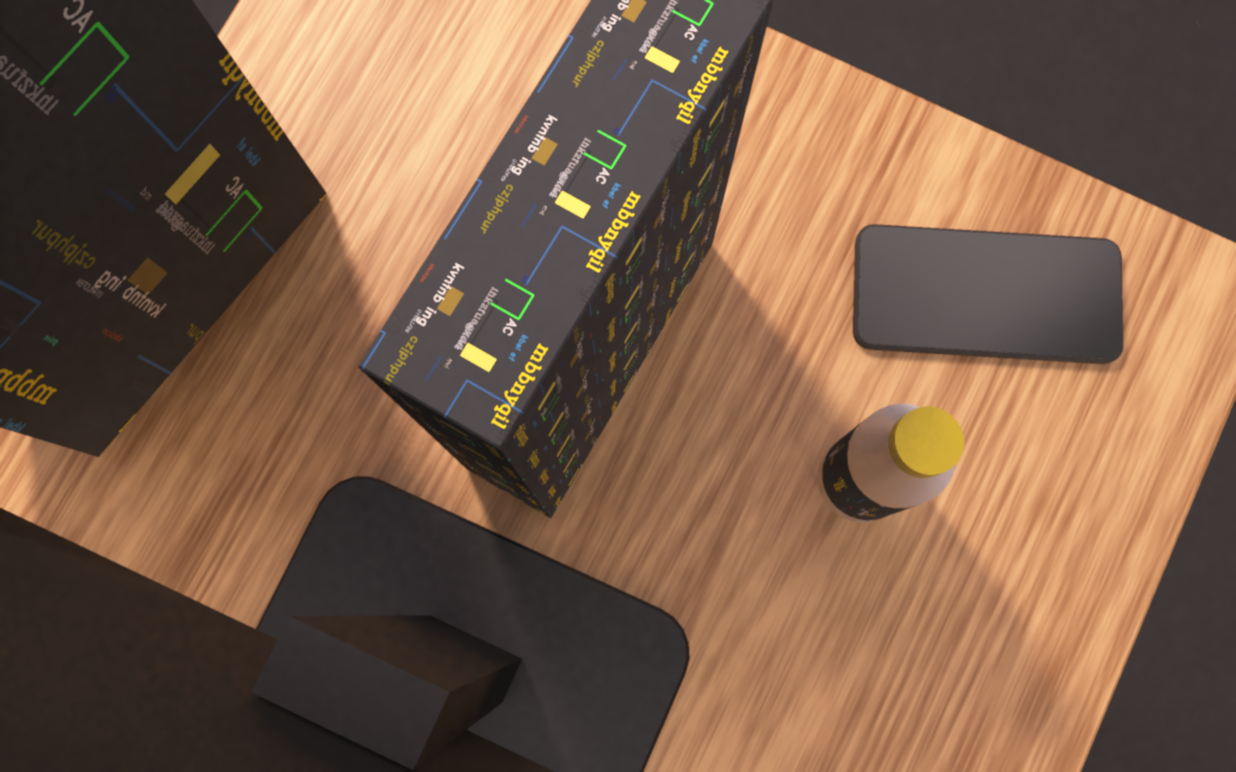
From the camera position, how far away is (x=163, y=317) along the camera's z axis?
2.001 feet

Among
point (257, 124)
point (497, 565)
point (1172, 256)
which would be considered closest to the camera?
point (257, 124)

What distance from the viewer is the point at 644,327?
0.57 m

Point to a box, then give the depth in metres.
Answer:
(575, 242), 0.385 metres

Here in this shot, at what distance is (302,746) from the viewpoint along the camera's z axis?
0.32 m

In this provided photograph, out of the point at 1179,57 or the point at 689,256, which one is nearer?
the point at 689,256

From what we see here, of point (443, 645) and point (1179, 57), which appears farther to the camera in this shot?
point (1179, 57)

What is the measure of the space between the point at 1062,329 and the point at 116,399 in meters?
0.52

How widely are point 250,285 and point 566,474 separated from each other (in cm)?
22.5

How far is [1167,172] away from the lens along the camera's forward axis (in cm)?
153.0

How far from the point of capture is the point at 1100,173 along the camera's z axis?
5.019ft

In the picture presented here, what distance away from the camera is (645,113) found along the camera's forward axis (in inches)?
15.52

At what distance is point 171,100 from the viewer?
0.50 metres

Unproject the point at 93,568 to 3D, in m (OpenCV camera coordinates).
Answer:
(-0.205, 0.071, 0.453)

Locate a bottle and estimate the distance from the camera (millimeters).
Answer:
(890, 462), 522 millimeters

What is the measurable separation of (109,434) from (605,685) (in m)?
0.31

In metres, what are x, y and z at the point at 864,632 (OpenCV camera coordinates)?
(0.134, 0.134, 0.631)

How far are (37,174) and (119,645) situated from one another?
0.689 ft

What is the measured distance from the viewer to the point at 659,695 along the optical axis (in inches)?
24.22
